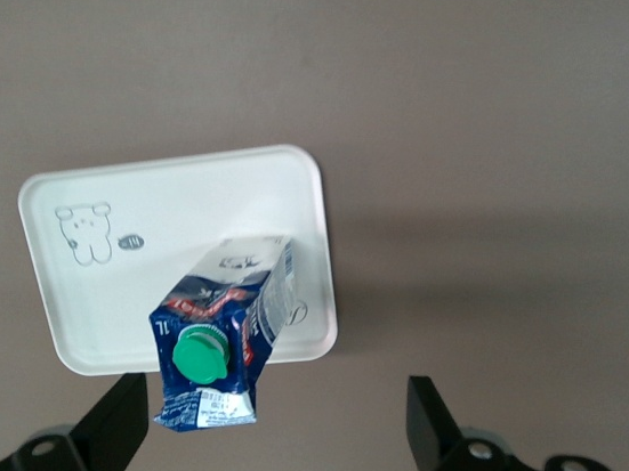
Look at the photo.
- Looking at this photo, is the milk at pixel (220, 336) or the spot at (38, 37) farther from where the picture was taken?
- Probably the spot at (38, 37).
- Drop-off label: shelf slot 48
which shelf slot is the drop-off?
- Slot 48
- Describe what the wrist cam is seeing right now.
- A white rectangular tray with rounded corners and a small bear drawing sits on a plain brownish-grey surface. A blue and white carton with a green cap overlaps the tray's lower edge. Two black gripper fingers show at the bottom of the frame.
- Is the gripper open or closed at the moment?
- It's open.
- what is distance of the spot at (309, 118) to the camera
Give it in centimeters.
- It's about 41.8 cm away.
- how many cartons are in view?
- There is one carton.
